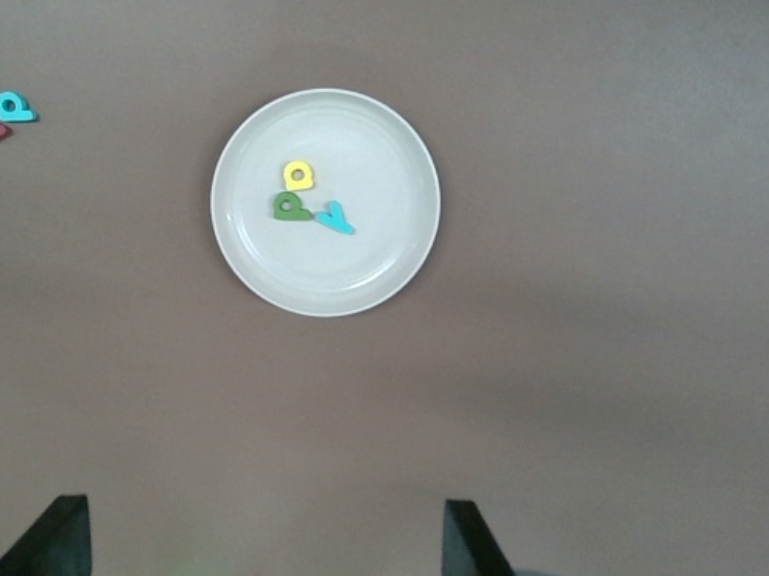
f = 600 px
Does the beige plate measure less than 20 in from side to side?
Yes.
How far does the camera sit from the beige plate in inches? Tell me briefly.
The beige plate sits 21.6 in from the camera.
